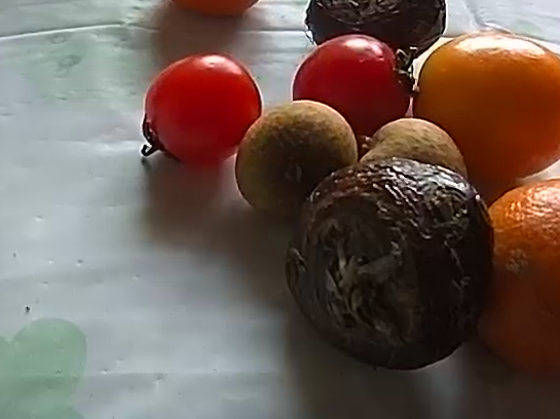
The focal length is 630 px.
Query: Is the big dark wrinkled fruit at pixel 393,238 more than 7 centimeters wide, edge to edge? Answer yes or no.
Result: no
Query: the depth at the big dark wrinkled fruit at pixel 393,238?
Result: 10.4 centimeters
